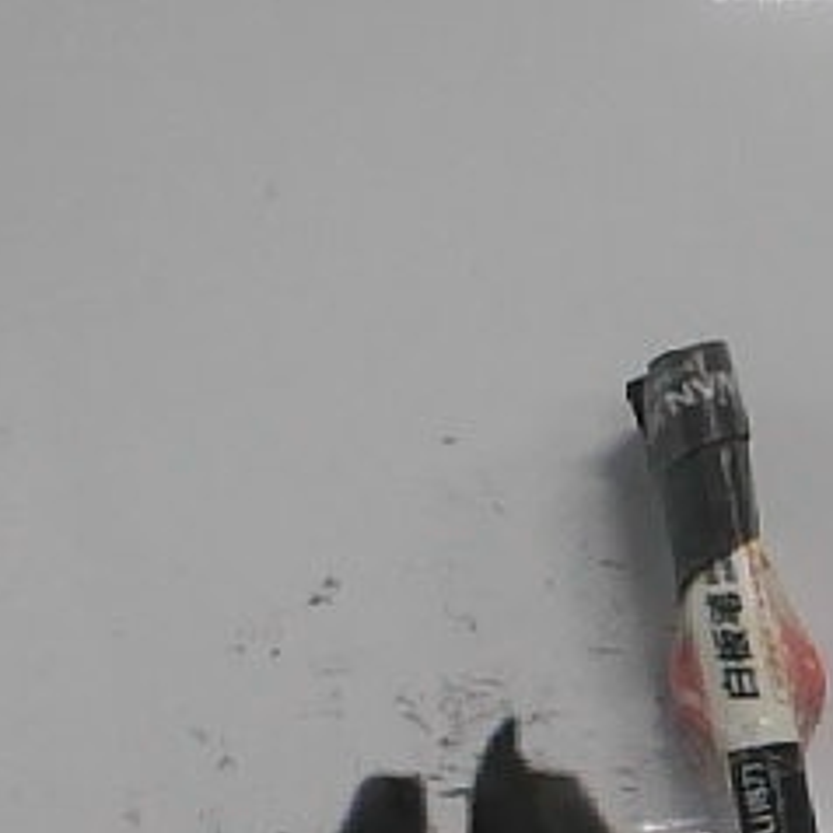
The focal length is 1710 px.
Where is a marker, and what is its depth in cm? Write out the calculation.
Location: (743, 656)
Endpoints: (683, 724), (821, 701)
Apparent size = √((821 − 683)² + (724 − 701)²) = 140 px
Physical size ≈ 2.7 cm
Distance from the camera = focal length × physical size ÷ apparent size = 1710 × 2.7 ÷ 140 = 33.0 cm
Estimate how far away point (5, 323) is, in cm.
37.1
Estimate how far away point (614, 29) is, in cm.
38.2
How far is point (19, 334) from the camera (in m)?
0.37
